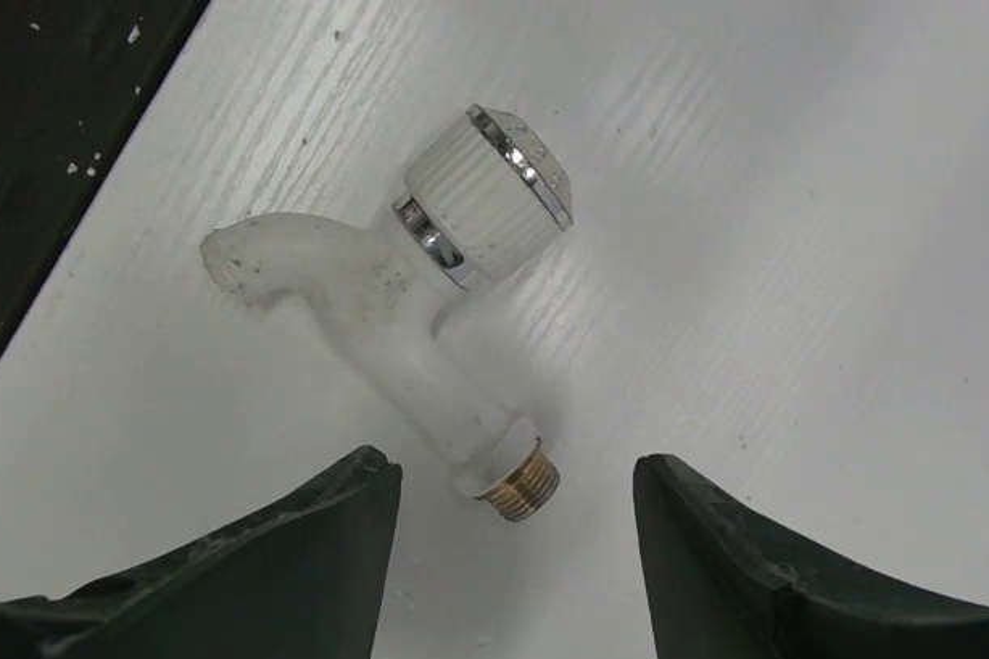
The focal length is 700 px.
### How far do the arm's fingertips sit from the ribbed white knob near (488, 189), in centimetres?
about 6.4cm

